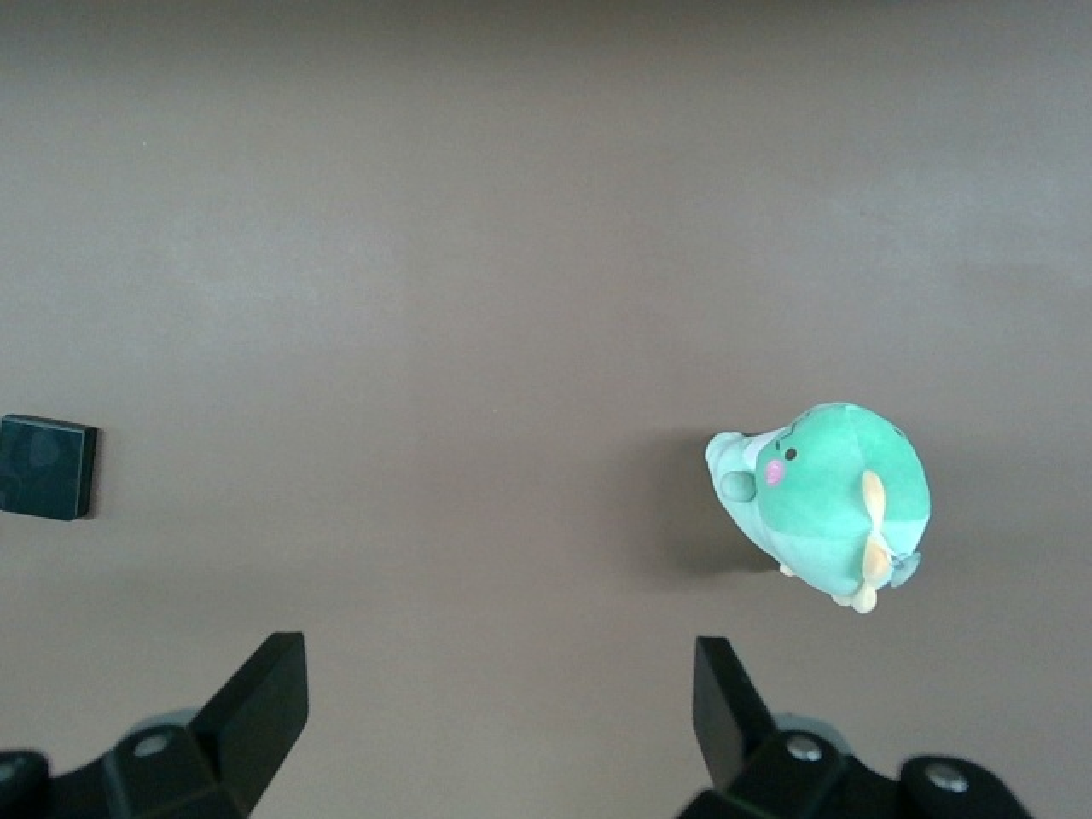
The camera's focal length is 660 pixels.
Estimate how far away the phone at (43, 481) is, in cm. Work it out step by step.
True size ≈ 8.5 cm
Endpoints: (40, 516), (49, 421)
Size in pixels = √((49 - 40)² + (516 - 421)²) = 95 px
Distance from the camera = focal length × true size / size in pixels = 660 × 8.5 / 95 = 59.1 cm
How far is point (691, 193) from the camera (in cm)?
55.2
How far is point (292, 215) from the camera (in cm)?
55.6
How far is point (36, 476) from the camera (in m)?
0.569
